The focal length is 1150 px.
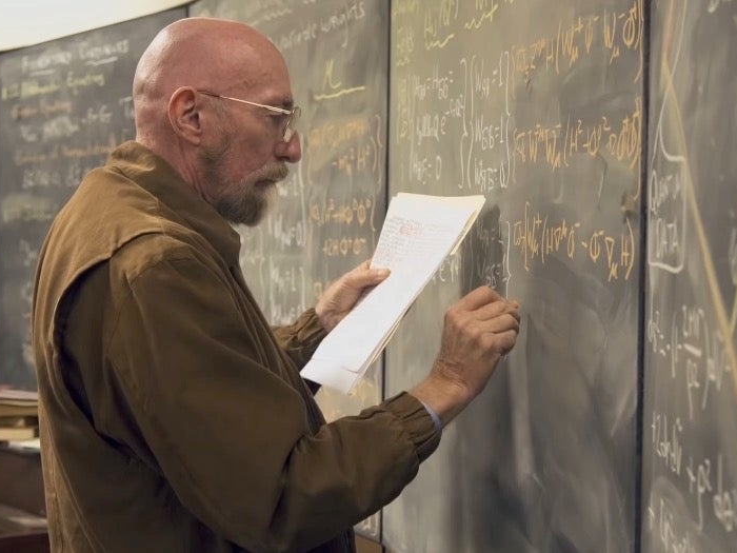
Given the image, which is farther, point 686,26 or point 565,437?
point 565,437

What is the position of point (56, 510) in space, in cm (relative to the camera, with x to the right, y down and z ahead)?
(-47, 35, 175)

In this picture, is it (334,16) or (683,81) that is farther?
(334,16)

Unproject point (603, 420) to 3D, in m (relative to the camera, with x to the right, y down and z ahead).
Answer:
(0.34, 0.21, 1.66)

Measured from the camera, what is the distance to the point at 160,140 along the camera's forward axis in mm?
1717

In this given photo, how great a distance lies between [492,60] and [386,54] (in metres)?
0.51

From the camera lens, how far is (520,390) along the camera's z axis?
1.92 meters

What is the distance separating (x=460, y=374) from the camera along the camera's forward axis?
1647mm

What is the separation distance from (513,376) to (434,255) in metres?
0.29

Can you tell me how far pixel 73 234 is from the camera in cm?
156

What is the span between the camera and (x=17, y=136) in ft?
14.4

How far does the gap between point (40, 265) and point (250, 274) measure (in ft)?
4.83

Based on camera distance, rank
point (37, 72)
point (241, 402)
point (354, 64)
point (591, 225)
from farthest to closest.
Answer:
point (37, 72)
point (354, 64)
point (591, 225)
point (241, 402)

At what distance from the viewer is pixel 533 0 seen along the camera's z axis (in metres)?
1.87

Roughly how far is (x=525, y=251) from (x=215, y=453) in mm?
721

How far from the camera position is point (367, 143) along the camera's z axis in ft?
8.42

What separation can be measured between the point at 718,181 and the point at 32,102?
11.4ft

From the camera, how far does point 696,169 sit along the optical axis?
138cm

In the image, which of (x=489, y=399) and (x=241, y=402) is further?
(x=489, y=399)

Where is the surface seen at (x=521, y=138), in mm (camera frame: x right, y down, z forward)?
(255, -230, 1901)

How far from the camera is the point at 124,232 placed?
1.48 metres

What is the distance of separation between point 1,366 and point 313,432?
3.00m

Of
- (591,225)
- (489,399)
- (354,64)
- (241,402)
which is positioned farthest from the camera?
(354,64)
